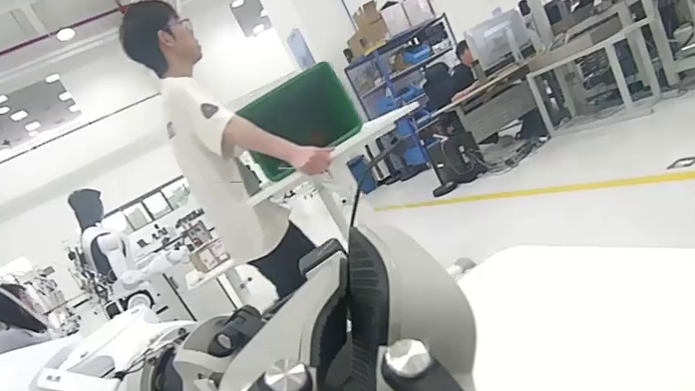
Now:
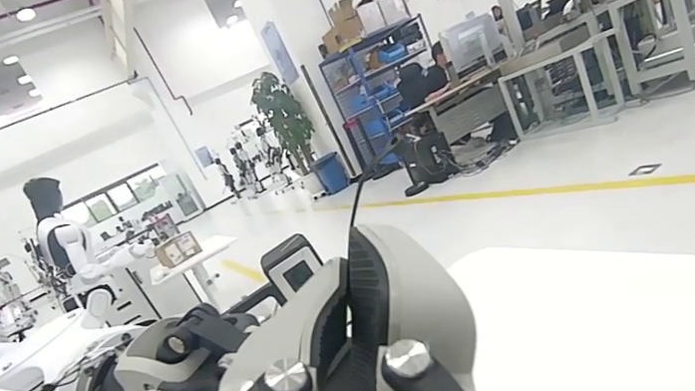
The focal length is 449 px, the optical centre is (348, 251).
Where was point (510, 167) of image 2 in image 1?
[540, 164]
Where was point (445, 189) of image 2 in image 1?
[473, 188]
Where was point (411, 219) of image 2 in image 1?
[439, 220]
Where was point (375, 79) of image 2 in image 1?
[401, 80]
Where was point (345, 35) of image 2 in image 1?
[370, 38]
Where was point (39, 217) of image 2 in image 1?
[82, 227]
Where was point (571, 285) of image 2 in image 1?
[599, 281]
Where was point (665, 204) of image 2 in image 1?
out of view
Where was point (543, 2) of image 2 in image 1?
out of view
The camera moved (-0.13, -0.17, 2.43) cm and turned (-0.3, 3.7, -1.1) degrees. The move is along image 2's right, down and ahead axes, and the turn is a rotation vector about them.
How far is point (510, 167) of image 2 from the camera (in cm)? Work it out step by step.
Match in image 1: (540, 164)
Lens distortion: small
With the camera's turn undone = (540, 164) rotated by (0.3, -3.7, 1.1) degrees = (508, 167)
Disparity in x = 508 - 510 = -2 px, too small to triangulate
Depth by eye ≈ 354.4 cm
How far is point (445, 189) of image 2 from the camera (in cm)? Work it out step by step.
Match in image 1: (473, 188)
Lens distortion: small
With the camera's turn undone = (473, 188) rotated by (0.3, -3.7, 1.1) degrees = (444, 189)
Disparity in x = 444 - 445 = -1 px, too small to triangulate
Depth by eye ≈ 388.4 cm
